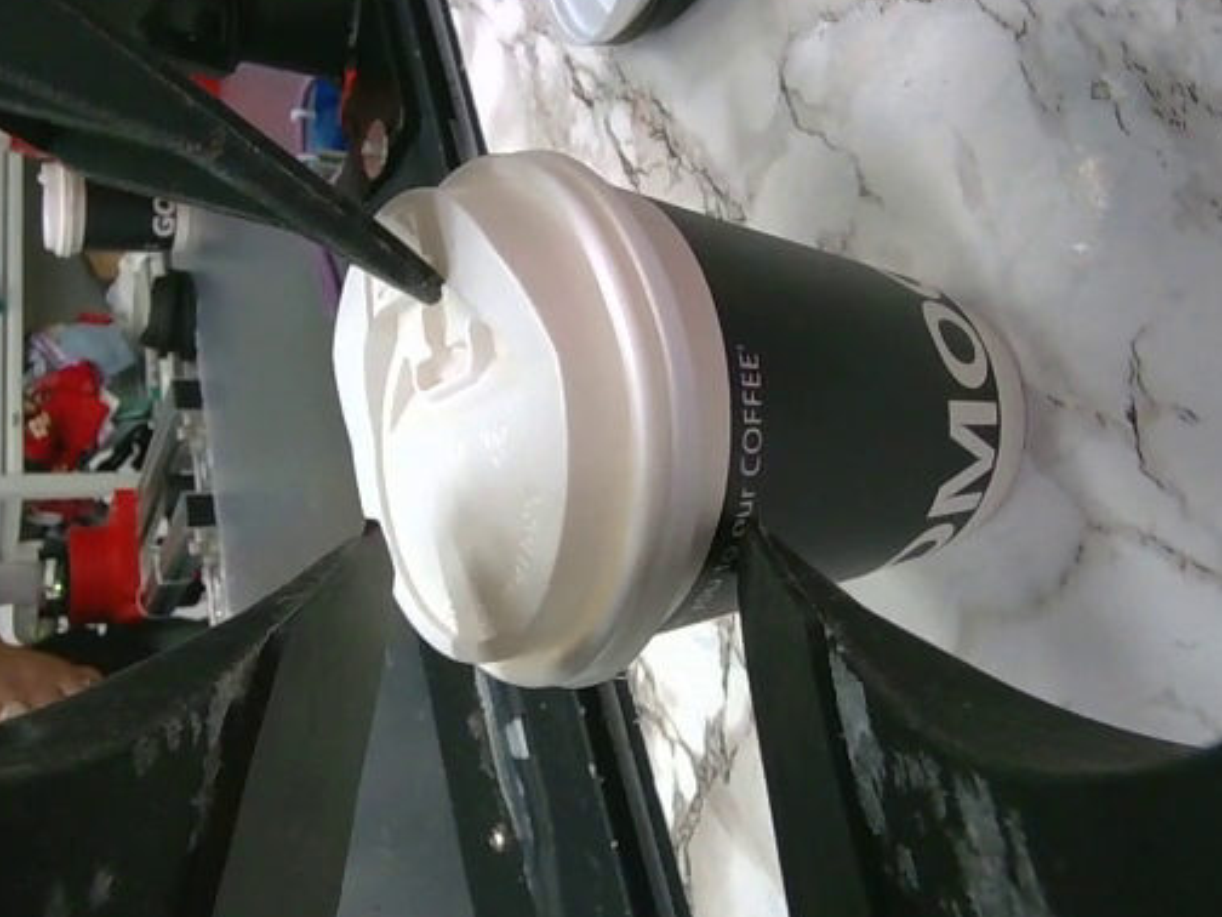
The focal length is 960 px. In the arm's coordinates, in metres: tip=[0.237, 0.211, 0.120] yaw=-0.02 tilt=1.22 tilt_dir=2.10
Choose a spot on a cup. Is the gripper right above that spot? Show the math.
Cup: at (634, 374)
Where the gripper would land: (561, 560)
Offset right in the picture ≈ 0.023 m
Offset up in the picture ≈ 0.026 m
Picture right, in the arm's axes = (cos(yaw), sin(yaw)) = (cos(-0.02), sin(-0.02)) = (1.000, -0.020)
Picture up, in the arm's axes = (-sin(yaw), cos(yaw)) = (0.020, 1.000)
Move = offset right * picture right + offset up * picture up = 0.023 * (1.000, -0.020) + 0.026 * (0.020, 1.000) = (0.024, 0.026) m
Target = tip + move = (0.237, 0.211) + (0.024, 0.026) = (0.261, 0.237) m
Length of the move = sqrt(0.024^2 + 0.026^2) = 0.035 m
Lined up (within 0.02 m)? 0.035 >= 0.02, so no
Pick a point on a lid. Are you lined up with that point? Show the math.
Lid: at (537, 471)
Where the gripper would land: (561, 560)
Offset right in the picture ≈ 0.014 m (measured parallel to the ground, though from here the point appears left of the landing spot)
Offset up in the picture ≈ 0.014 m
Picture right, in the arm's axes = (cos(yaw), sin(yaw)) = (cos(-0.02), sin(-0.02)) = (1.000, -0.020)
Picture up, in the arm's axes = (-sin(yaw), cos(yaw)) = (0.020, 1.000)
Move = offset right * picture right + offset up * picture up = 0.014 * (1.000, -0.020) + 0.014 * (0.020, 1.000) = (0.014, 0.014) m
Target = tip + move = (0.237, 0.211) + (0.014, 0.014) = (0.251, 0.225) m
Length of the move = sqrt(0.014^2 + 0.014^2) = 0.01980 m
Lined up (within 0.02 m)? 0.01980 < 0.02, so yes
